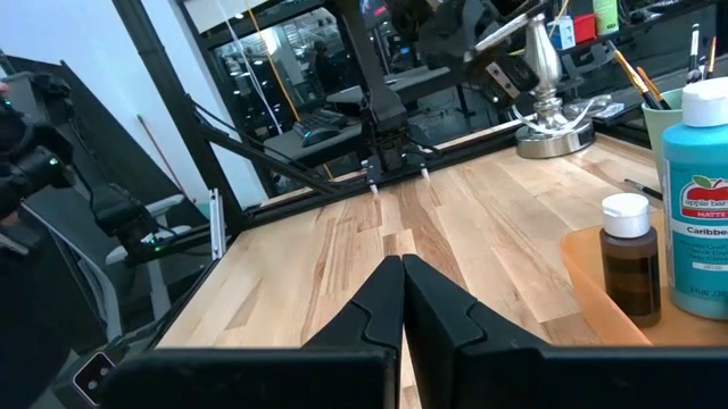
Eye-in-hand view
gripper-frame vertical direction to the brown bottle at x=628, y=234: Down.
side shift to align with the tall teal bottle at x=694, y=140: 18cm right.
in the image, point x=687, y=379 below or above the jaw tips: Below.
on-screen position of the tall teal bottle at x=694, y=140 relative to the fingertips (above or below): Above.
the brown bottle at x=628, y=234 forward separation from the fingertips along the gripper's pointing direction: 13cm.
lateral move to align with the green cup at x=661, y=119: 27cm right.
